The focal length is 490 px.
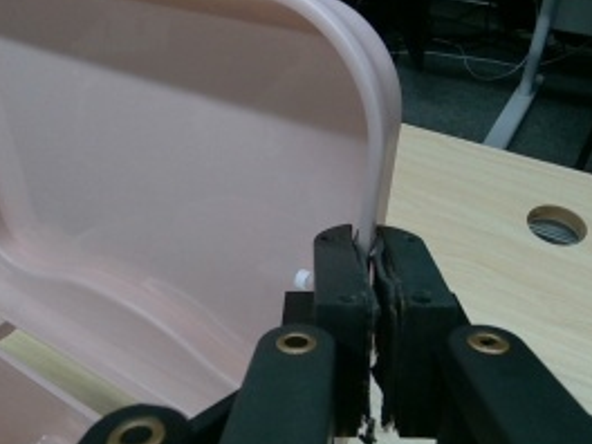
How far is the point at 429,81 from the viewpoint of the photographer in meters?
1.78

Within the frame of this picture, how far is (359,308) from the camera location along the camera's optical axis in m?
0.08

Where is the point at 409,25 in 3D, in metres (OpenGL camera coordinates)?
(0.433, 0.748, -1.852)

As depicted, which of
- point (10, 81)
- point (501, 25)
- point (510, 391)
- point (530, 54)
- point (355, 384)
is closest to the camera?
point (510, 391)

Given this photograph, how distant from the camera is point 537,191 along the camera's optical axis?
1.463 ft

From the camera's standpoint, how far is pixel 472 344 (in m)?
0.07

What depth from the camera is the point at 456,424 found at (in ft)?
0.23

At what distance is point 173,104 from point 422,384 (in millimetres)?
132

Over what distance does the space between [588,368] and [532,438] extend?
1.085 feet

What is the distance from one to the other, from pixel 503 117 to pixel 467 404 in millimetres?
1656

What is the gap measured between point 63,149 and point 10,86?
3.6 cm

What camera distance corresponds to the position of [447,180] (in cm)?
46.7

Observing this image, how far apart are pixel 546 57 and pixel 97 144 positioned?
186.1 centimetres

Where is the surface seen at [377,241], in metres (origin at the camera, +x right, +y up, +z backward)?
(0.018, -0.004, -0.106)

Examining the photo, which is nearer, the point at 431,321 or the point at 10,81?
the point at 431,321

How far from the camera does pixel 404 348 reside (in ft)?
0.25

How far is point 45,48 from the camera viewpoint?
0.633ft

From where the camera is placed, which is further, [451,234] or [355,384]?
[451,234]

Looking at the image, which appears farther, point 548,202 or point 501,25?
point 501,25

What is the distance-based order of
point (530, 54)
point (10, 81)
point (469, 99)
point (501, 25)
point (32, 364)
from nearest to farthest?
1. point (10, 81)
2. point (32, 364)
3. point (530, 54)
4. point (469, 99)
5. point (501, 25)

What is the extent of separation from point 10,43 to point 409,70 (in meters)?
1.81

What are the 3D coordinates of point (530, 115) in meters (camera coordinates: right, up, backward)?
(0.772, 0.351, -1.568)

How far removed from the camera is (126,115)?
18.4 centimetres
